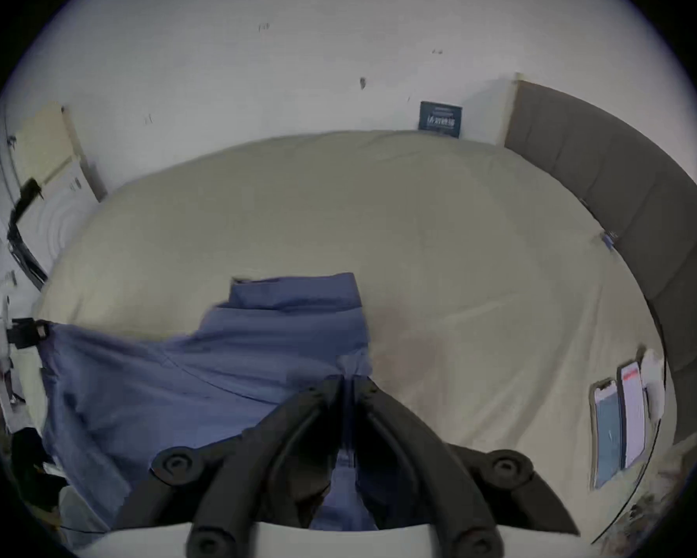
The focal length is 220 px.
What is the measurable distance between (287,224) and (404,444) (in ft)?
1.044

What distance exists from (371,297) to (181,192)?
0.584 m

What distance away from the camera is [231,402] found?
0.530 ft

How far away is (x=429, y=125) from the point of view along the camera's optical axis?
706mm

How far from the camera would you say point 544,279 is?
0.752 feet

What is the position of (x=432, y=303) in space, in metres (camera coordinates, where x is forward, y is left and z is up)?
(0.225, -0.090, -0.026)

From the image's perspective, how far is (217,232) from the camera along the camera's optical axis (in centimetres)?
32.4

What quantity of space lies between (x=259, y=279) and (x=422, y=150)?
0.537 meters

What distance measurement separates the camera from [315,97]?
637mm

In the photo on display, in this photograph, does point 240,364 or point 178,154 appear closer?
point 240,364

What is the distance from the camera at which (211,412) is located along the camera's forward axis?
15.4cm

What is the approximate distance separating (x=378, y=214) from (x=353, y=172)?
0.160 metres

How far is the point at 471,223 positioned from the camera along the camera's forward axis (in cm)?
30.3

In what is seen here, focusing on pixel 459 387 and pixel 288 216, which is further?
pixel 288 216

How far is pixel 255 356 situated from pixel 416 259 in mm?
209

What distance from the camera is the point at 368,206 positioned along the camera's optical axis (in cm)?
33.8

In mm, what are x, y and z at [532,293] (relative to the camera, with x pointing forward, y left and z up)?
(219, -234, -17)

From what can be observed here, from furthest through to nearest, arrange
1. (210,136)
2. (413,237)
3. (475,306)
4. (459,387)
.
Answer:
(210,136) > (413,237) > (475,306) > (459,387)

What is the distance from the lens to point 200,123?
0.646 meters

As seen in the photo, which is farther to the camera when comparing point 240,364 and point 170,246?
point 170,246

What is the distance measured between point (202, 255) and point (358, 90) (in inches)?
30.39

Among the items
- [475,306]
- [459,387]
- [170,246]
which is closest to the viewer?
[459,387]

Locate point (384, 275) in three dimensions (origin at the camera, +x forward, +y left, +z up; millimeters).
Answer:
(251, -41, 4)
